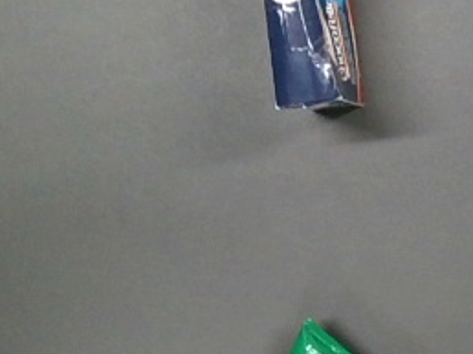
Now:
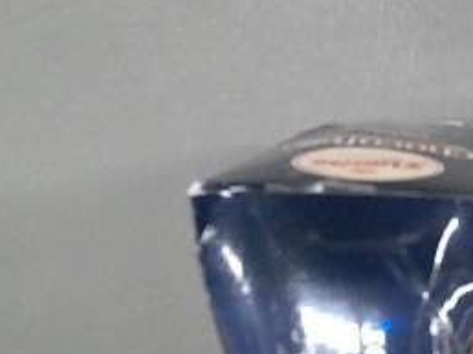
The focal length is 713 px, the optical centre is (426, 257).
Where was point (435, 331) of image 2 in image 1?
moved
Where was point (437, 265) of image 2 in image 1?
moved
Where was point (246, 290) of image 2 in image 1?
moved
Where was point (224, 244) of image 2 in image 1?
moved
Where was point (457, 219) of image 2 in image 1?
moved
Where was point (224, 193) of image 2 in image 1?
moved
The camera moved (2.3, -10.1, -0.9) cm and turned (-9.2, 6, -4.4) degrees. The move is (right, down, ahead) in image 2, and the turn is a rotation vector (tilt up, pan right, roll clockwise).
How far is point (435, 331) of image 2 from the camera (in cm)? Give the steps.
In image 1: it moved, so can't triangulate
Depth ≈ 9.2 cm
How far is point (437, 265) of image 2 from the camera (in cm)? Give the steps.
In image 1: it moved, so can't triangulate
Depth ≈ 9.1 cm
